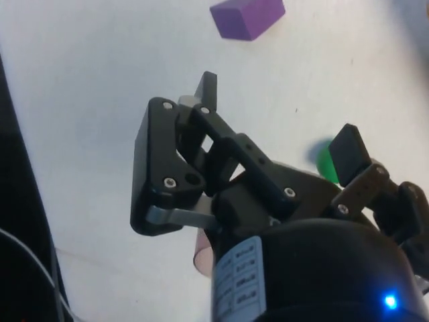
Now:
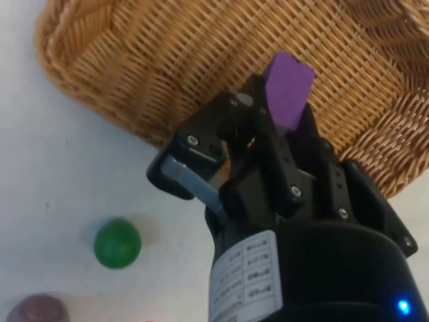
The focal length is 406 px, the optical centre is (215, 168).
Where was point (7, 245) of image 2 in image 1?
[240, 129]
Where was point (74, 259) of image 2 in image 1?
[283, 159]
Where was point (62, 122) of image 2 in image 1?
[361, 33]
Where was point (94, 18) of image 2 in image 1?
out of view
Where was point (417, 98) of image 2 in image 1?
out of view
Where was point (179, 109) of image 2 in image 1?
out of view
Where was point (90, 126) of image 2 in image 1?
[382, 45]
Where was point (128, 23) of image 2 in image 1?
out of view
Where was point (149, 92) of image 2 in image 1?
out of view
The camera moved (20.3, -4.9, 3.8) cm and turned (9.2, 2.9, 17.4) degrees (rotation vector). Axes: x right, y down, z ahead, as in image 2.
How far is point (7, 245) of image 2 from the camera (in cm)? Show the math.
Same point in image 1: (240, 129)
Lens distortion: small
With the camera's turn undone = (240, 129) rotated by (-9.2, -2.9, -17.4) degrees = (217, 191)
Shift in x = 217 - 7 = 210 px
Pixels from centre = 217 - 215 = 2 px
Depth = (focal length · move right - pixels from centre · move ahead) / shift = (406 · 20.3 - 2 · 3.8) / 210 = (8241.8 - 7.6) / 210 = 8234.2 / 210 = 39.2 cm
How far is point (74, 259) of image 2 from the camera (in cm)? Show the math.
Same point in image 1: (283, 159)
Lens distortion: small
With the camera's turn undone = (283, 159) rotated by (-9.2, -2.9, -17.4) degrees = (267, 206)
Shift in x = 267 - 74 = 193 px
Pixels from centre = 267 - 215 = 52 px
Depth = (focal length · move right - pixels from centre · move ahead) / shift = (406 · 20.3 - 52 · 3.8) / 193 = (8241.8 - 197.6) / 193 = 8044.2 / 193 = 41.7 cm
